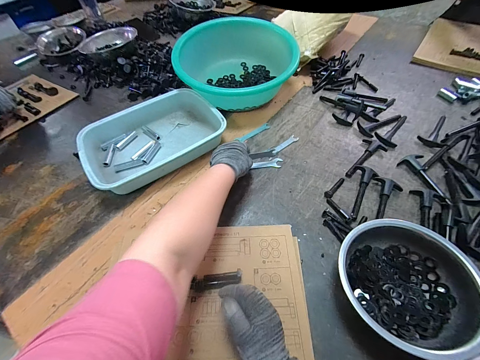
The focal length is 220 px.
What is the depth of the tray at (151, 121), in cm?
54.2
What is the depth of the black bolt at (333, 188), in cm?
46.1
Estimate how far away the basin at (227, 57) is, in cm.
67.5
